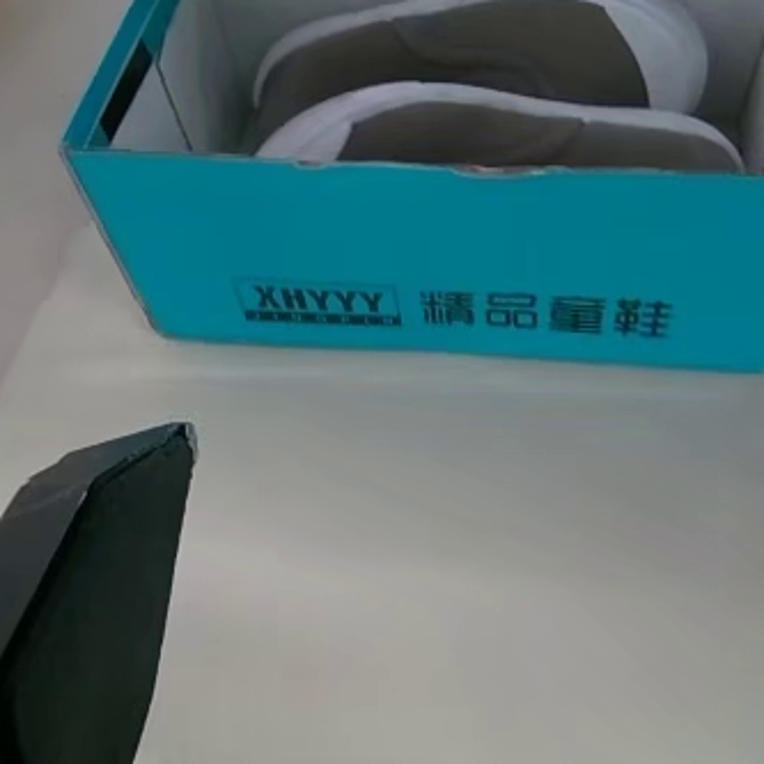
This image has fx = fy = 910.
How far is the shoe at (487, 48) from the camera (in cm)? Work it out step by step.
Physical size: about 14.7 cm
Opposite edges: (262, 64), (701, 34)
Size in the image = sqrt((701 - 262)^2 + (64 - 34)^2) = 440 px
Depth = focal length * physical size / size in the image = 910 * 14.7 / 440 = 30.4 cm
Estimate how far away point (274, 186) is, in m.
0.233
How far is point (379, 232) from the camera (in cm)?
24.2
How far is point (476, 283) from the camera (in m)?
0.254
